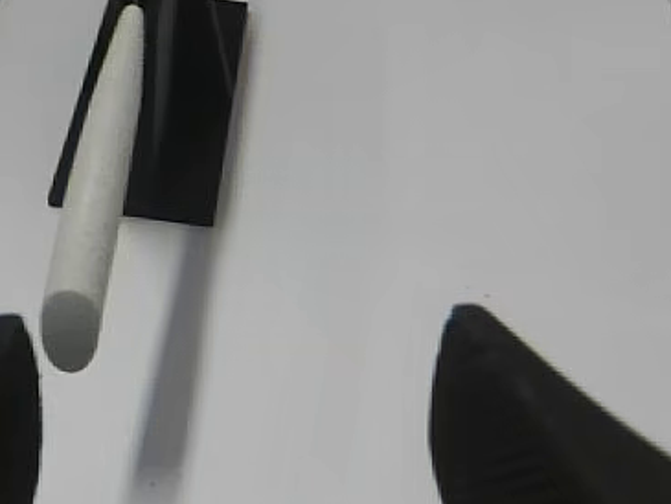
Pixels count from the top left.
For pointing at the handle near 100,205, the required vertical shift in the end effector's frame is down.
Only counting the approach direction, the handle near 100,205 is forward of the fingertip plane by 6.2in.
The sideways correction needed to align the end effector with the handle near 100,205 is 1.6in to the left.
